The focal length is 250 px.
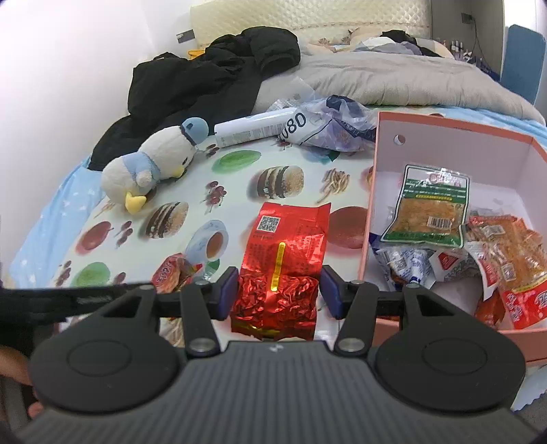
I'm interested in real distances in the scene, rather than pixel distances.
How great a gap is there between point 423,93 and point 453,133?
13.61 inches

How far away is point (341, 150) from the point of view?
470 millimetres

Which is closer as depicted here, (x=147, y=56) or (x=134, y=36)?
(x=134, y=36)

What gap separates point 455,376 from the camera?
3.7 centimetres

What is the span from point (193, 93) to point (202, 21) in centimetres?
145.8

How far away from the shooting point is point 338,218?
37.4cm

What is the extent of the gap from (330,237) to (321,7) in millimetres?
1789

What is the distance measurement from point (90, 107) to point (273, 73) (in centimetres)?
132.8

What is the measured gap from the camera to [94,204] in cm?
53.7

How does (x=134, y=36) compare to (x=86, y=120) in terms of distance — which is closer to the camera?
(x=86, y=120)

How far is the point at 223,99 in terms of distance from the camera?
0.650m

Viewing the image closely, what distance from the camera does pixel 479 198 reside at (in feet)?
1.091

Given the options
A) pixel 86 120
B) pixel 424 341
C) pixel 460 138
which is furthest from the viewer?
pixel 86 120

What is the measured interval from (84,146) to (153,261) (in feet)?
4.534

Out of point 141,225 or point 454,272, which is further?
point 141,225

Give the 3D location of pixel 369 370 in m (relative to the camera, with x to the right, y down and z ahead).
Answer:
(0.020, 0.036, 0.046)

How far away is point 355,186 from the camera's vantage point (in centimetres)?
41.7

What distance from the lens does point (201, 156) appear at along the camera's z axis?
590mm

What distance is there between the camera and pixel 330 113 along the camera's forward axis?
0.453m

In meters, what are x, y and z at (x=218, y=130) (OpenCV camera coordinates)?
(-0.138, -0.189, 0.561)

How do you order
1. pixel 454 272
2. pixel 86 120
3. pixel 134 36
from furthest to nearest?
1. pixel 134 36
2. pixel 86 120
3. pixel 454 272

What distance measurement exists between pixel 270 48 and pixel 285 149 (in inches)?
14.91

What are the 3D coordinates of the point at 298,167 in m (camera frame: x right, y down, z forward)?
(0.040, -0.085, 0.481)
